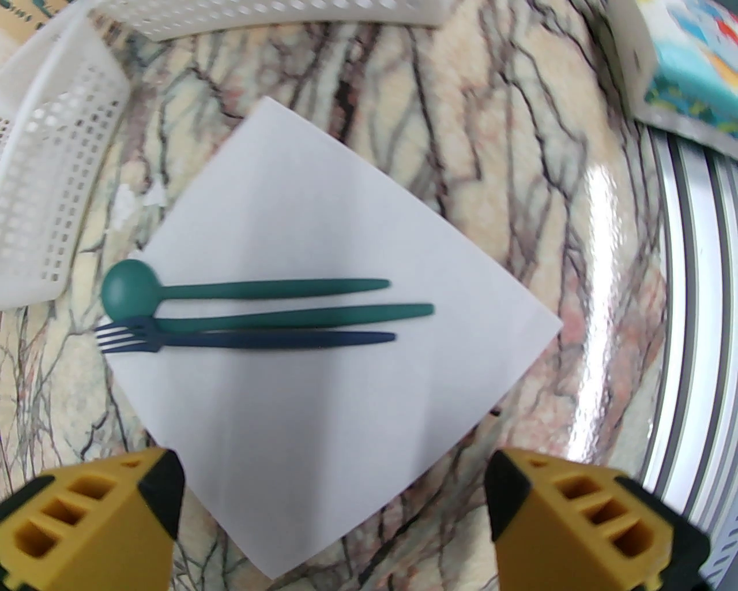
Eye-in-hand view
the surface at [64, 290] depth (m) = 0.26
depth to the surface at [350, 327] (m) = 0.17
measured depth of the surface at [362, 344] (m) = 0.17
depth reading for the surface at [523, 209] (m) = 0.15
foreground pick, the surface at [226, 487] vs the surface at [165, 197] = surface at [226, 487]
